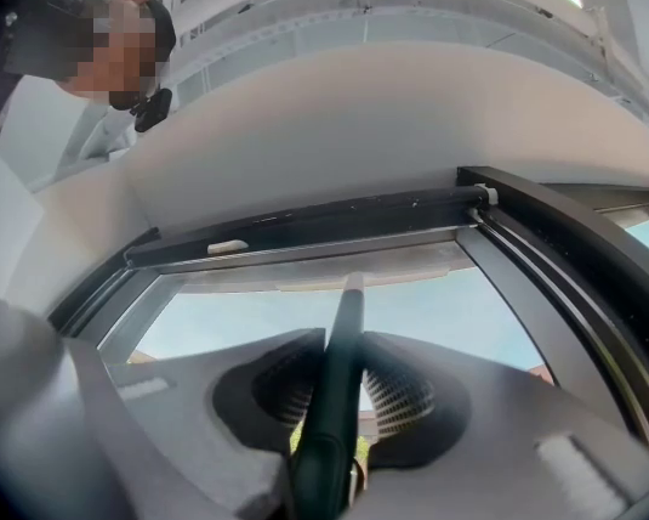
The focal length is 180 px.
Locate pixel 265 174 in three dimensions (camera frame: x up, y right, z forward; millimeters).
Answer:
(171, -123, 344)

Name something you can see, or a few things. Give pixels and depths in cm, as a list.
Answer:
- squeegee [336,386]: 8.8 cm

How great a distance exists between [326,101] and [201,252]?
0.33m

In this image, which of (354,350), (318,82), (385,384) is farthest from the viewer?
(318,82)

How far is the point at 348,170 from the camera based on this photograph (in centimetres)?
31.8

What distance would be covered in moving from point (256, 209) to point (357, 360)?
37.8 centimetres

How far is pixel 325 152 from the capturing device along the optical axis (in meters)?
0.30

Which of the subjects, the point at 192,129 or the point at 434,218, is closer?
the point at 434,218

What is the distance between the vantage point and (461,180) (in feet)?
0.88

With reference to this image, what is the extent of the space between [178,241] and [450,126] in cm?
55.4

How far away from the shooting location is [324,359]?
105 mm

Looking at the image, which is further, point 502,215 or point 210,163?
point 210,163

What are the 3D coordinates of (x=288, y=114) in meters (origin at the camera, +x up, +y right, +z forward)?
(0.255, -0.071, 0.271)

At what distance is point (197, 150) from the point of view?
325mm

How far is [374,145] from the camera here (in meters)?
0.28

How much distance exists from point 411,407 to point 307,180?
0.36m

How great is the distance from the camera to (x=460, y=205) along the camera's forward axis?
19.5 cm

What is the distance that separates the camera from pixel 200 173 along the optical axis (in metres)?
0.36
